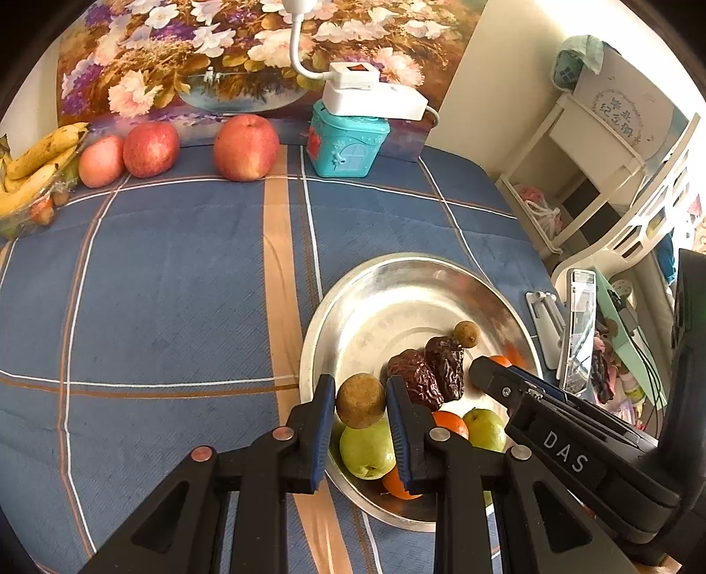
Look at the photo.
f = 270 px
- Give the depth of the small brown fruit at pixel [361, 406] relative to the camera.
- 10.8 cm
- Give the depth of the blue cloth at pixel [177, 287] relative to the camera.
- 18.2 cm
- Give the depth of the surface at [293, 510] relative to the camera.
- 14.3 cm
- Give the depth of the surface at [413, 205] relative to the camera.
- 31.8 cm
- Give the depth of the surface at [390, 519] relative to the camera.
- 13.1 cm
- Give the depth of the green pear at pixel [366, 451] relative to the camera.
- 14.2 cm
